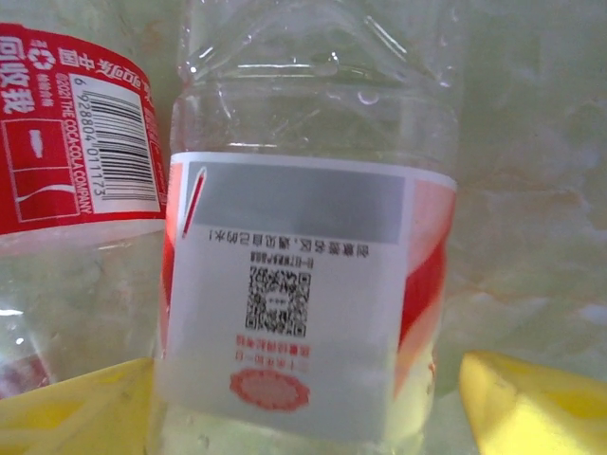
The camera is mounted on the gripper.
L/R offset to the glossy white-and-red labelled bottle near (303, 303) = 2 millimetres to the left
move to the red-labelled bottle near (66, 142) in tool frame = 57 millimetres to the left, 55 millimetres up, 16 millimetres forward
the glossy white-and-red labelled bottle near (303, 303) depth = 64 millimetres
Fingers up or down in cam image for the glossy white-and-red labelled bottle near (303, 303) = up
